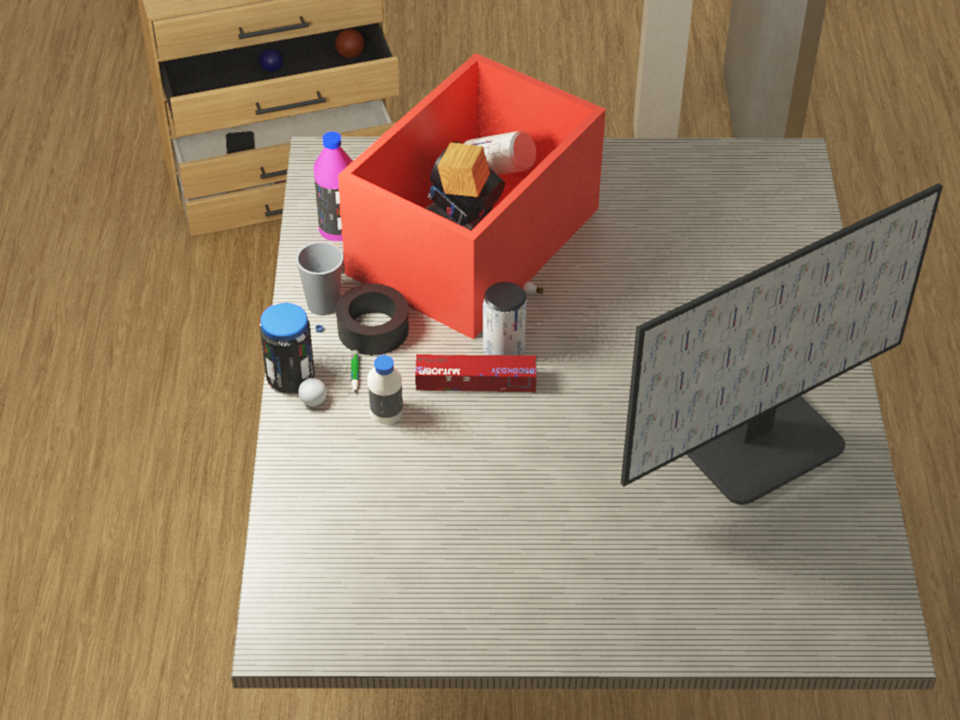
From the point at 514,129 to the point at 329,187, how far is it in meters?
0.351

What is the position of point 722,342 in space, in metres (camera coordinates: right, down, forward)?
(0.334, -0.024, 2.419)

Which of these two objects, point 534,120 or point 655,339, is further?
point 534,120

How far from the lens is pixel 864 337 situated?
8.656ft

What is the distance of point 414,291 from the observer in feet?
9.304

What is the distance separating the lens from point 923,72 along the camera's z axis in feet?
15.014

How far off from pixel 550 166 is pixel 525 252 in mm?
152

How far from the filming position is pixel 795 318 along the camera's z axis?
248.8cm

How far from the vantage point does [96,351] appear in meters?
3.887

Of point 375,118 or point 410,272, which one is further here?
point 375,118

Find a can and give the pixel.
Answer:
(508, 151)

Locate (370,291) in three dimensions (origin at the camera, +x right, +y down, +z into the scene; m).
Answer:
(-0.177, -0.110, 2.829)

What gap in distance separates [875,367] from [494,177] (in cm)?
132.8

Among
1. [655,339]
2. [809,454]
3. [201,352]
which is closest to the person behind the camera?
[655,339]

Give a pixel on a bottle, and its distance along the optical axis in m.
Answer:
[330, 186], 2.886 m

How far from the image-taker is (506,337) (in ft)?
9.001

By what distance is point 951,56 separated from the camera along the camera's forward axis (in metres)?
4.623

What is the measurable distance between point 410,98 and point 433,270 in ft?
5.922

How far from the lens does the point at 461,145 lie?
284.1 centimetres
